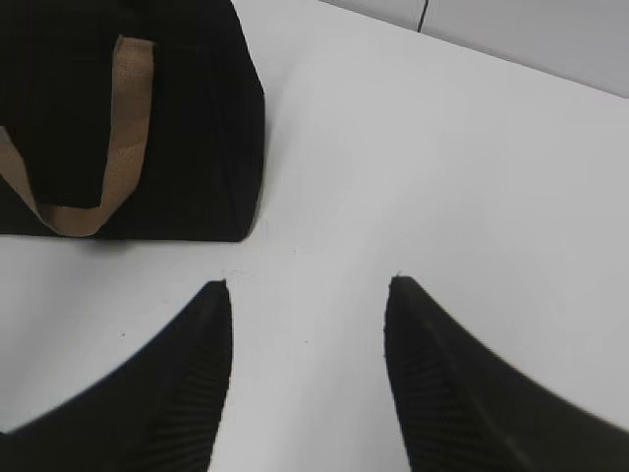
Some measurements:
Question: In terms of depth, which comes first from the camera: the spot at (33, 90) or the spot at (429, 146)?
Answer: the spot at (33, 90)

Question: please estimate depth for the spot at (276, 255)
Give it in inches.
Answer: 17.4in

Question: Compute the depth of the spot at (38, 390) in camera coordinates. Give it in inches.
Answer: 14.9in

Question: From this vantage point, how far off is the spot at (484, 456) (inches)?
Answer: 2.5in

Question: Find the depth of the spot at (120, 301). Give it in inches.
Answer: 16.4in

